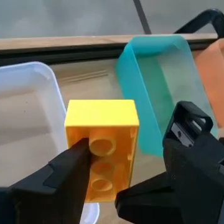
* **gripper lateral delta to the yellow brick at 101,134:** left 1.5 centimetres
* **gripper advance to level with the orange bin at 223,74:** 30.9 centimetres
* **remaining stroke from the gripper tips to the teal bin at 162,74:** 30.3 centimetres
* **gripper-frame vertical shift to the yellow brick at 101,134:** up 1.4 centimetres
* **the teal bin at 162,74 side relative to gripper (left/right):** right
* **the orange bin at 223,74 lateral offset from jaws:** right 21.2 centimetres
